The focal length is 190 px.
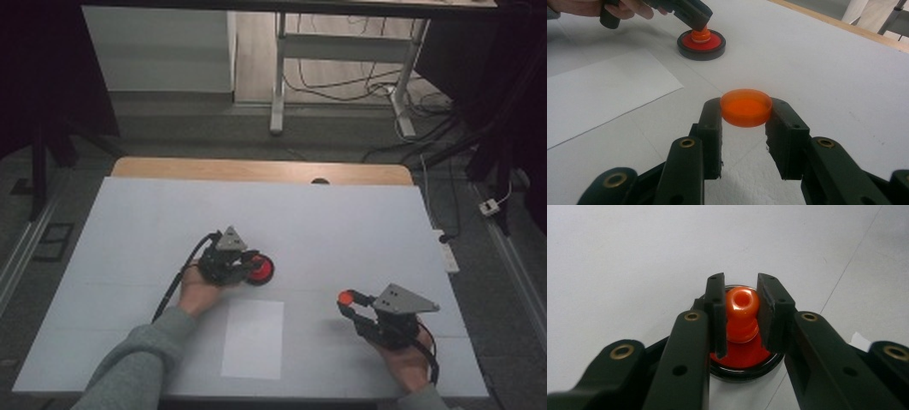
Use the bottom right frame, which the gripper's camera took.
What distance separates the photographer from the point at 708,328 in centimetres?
7.3

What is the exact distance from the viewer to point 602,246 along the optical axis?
17.2cm

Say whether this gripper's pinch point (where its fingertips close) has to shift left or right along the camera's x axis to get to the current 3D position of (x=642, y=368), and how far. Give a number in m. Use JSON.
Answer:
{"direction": "left", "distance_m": 0.032}

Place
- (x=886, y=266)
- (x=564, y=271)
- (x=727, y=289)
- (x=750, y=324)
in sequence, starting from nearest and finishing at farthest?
(x=750, y=324), (x=727, y=289), (x=564, y=271), (x=886, y=266)

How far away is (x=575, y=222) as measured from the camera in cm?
18.8

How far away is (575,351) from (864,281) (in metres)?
0.231

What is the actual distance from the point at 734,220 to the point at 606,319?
6.16 inches

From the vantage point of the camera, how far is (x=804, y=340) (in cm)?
6.4

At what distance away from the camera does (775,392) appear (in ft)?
0.369

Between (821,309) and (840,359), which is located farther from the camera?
(821,309)

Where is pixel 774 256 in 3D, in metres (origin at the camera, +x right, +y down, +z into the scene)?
(0.044, -0.048, 0.175)

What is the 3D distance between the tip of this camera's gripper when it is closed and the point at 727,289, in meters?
0.025

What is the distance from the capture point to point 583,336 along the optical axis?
0.126 m

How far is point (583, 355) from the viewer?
0.390 ft

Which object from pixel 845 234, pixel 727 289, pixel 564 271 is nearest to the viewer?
pixel 727 289

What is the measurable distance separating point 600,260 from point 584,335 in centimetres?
7.3

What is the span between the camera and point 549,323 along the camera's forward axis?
0.424 ft

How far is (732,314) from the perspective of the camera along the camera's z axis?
3.85 inches

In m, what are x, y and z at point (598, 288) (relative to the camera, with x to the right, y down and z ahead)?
(-0.104, -0.016, 0.147)

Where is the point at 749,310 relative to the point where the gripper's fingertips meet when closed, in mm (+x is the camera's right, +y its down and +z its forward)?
(7, 6, -10)

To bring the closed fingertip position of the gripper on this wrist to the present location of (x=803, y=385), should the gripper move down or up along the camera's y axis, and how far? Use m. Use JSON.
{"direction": "down", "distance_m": 0.033}

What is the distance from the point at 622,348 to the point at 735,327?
0.186 ft

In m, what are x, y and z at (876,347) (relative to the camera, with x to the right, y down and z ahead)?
(0.049, 0.013, 0.061)

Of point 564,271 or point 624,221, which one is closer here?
point 564,271

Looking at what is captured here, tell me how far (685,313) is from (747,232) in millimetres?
145

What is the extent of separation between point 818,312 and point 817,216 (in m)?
0.133

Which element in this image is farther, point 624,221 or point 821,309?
point 624,221
